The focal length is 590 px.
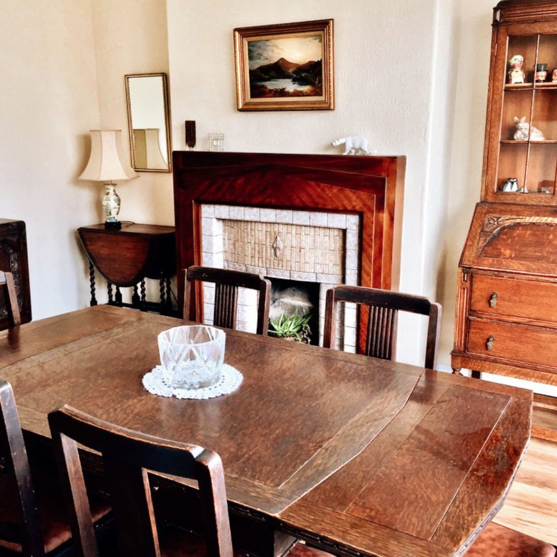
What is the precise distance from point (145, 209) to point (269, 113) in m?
1.34

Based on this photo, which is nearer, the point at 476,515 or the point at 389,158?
the point at 476,515

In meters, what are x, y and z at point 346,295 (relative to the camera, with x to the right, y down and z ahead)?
(0.23, 0.06, 2.02)

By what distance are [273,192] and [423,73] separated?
1.00 metres

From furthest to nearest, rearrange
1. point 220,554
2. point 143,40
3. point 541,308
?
point 143,40, point 541,308, point 220,554

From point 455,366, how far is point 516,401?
1.53 metres

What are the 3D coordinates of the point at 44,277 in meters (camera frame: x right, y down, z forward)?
(-1.66, -0.01, 4.18)

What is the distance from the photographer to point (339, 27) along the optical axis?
3178mm

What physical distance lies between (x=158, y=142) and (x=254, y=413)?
308 cm

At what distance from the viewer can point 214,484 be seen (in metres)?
0.87

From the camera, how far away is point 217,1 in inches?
137

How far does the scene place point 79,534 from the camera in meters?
1.07

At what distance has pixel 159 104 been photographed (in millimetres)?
4070

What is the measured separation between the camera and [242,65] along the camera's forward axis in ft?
11.4

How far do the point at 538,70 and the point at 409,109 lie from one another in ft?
2.13

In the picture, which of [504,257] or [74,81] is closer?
[504,257]

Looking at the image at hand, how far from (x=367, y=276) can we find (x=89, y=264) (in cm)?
224

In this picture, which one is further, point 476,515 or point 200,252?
point 200,252

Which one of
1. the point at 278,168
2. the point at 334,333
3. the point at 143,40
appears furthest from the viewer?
the point at 143,40

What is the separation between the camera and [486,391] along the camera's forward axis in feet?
5.15

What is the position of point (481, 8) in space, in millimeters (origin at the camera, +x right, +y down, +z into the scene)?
(1109, -1475, 3227)

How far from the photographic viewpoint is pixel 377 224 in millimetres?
3084

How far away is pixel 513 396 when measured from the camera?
5.07ft
